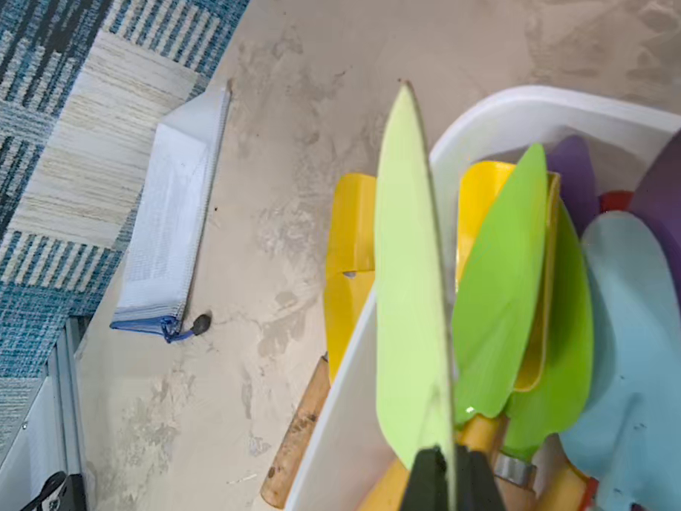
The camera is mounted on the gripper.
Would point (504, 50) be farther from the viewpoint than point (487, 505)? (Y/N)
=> Y
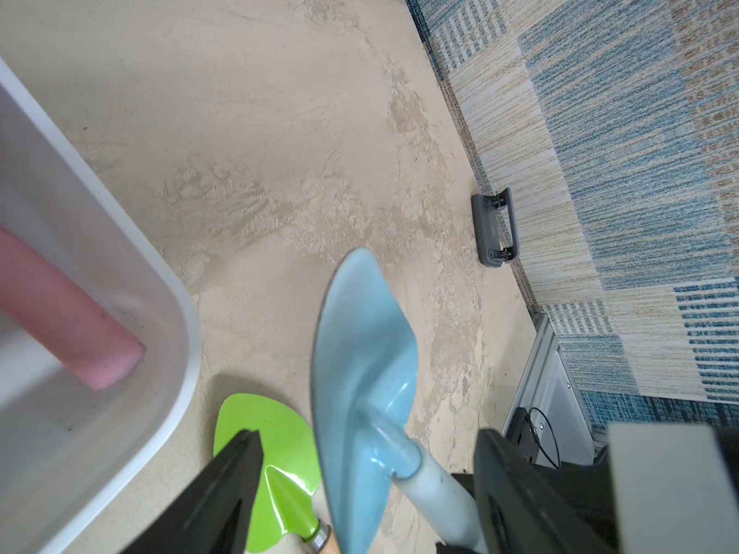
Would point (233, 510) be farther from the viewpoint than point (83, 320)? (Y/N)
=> N
